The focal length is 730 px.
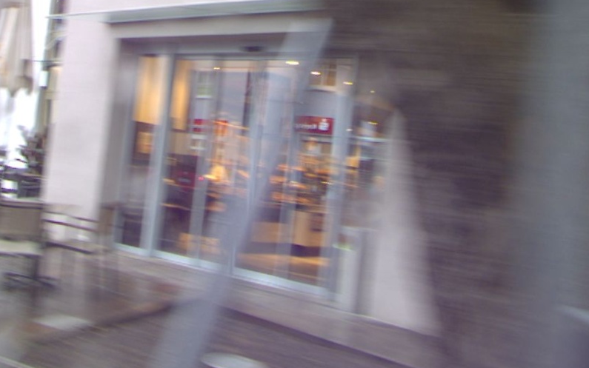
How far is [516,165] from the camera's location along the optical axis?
271cm

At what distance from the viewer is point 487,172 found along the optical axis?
2725mm

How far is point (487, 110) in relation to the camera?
100 inches

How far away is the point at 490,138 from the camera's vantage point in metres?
2.64

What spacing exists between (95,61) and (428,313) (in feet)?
17.9

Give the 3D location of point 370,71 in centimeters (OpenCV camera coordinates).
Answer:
(25, -37, 253)

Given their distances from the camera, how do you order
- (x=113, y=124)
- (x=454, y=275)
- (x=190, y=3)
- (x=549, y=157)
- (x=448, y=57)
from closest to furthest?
(x=549, y=157) < (x=448, y=57) < (x=454, y=275) < (x=190, y=3) < (x=113, y=124)

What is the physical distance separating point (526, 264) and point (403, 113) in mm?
768

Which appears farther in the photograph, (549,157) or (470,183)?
(470,183)

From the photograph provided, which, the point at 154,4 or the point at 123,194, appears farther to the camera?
the point at 123,194

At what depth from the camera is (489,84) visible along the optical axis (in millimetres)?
2527

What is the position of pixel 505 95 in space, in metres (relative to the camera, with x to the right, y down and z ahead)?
(0.68, -0.29, 2.56)

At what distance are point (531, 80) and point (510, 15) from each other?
222 millimetres

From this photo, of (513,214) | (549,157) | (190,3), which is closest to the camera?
(549,157)

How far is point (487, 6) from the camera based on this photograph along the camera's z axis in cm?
248

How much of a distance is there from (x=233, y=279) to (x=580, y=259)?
6795mm

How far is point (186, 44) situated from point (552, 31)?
23.1 feet

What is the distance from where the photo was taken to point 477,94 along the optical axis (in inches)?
101

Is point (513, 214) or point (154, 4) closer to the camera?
point (513, 214)

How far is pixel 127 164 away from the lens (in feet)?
32.2

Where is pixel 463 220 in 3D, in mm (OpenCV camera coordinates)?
(612, 126, 2887)

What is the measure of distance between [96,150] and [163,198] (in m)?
1.11

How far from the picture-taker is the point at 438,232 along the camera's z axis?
10.2 feet
